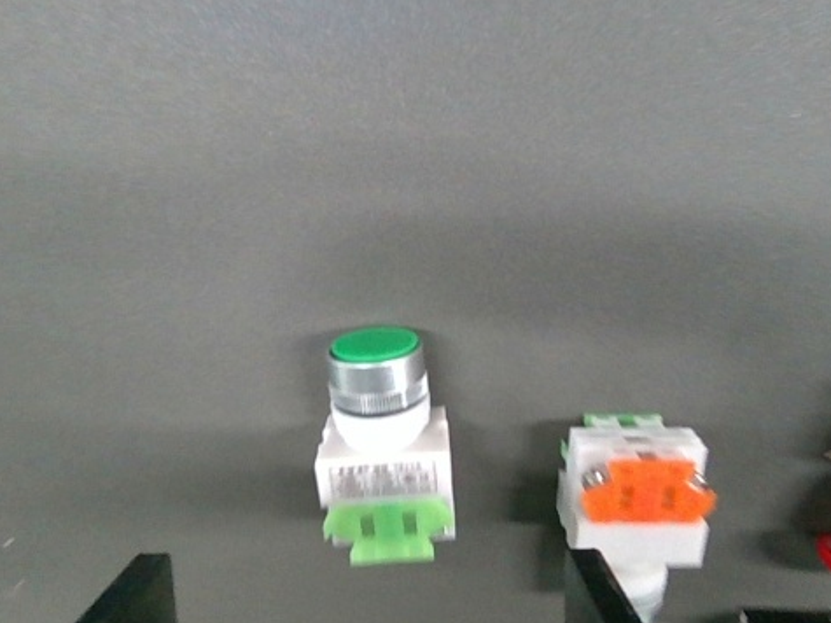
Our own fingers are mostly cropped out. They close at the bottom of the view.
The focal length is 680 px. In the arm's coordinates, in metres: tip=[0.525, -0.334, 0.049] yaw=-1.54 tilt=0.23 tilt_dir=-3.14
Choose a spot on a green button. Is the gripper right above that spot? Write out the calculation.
Green button: pixel (371, 342)
Going straight down, the gripper lands at: (378, 528)
Offset right in the picture: about 0.000 m
Offset up in the picture: about 0.051 m
Picture right, in the arm's axes = (cos(yaw), sin(yaw)) = (cos(-1.54), sin(-1.54)) = (0.031, -1.000)
Picture up, in the arm's axes = (-sin(yaw), cos(yaw)) = (1.000, 0.031)
Move = offset right * picture right + offset up * picture up = 0.000 * (0.031, -1.000) + 0.051 * (1.000, 0.031) = (0.051, 0.002) m
Goal = tip + move = (0.525, -0.334) + (0.051, 0.002) = (0.576, -0.332) m
Length of the move = sqrt(0.051^2 + 0.002^2) = 0.051 m
Lined up (within 0.02 m)? 0.051 >= 0.02, so no
